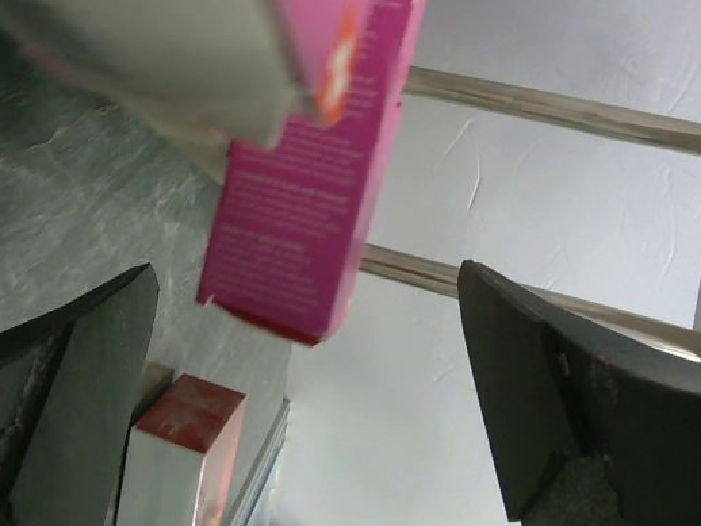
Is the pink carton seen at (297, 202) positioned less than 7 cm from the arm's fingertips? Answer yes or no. yes
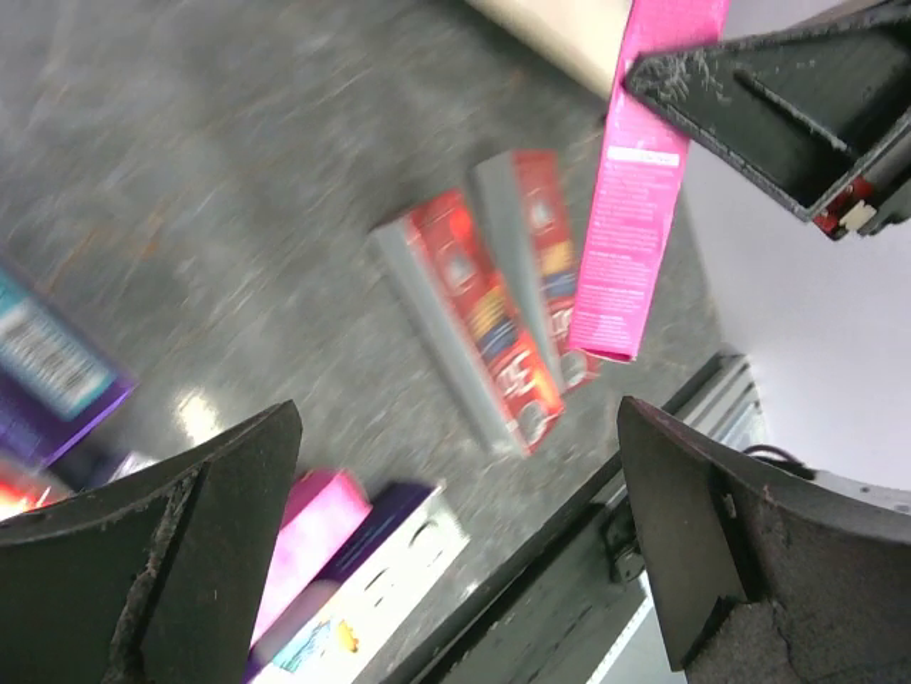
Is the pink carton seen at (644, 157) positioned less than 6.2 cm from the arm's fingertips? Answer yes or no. no
